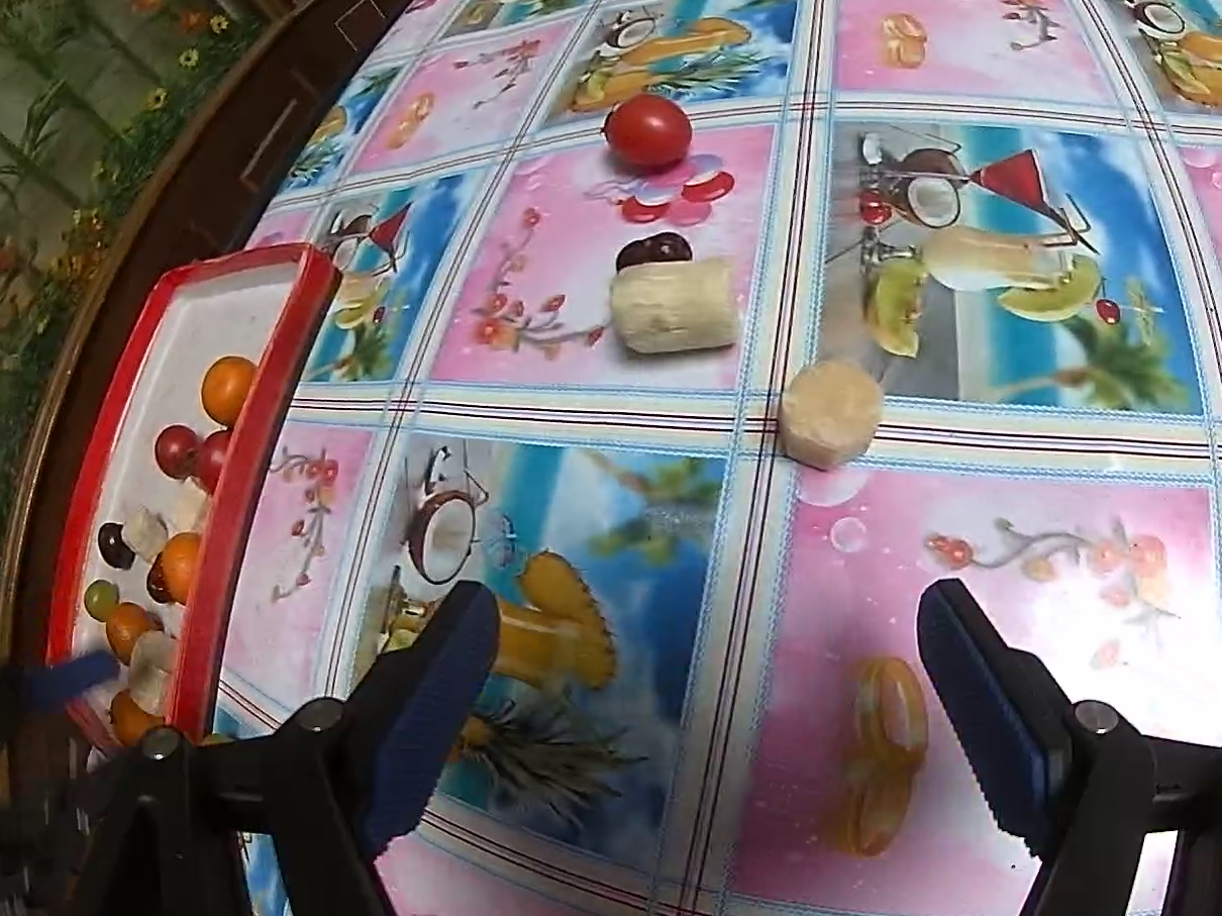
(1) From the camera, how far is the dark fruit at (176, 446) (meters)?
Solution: around 0.240 m
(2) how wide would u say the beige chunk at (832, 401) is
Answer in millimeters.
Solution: around 26 mm
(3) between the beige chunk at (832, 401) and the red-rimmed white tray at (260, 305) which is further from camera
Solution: the red-rimmed white tray
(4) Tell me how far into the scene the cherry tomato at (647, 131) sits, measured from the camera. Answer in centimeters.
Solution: around 22.2 cm
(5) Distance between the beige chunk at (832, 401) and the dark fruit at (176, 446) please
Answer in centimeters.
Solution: around 32.2 cm
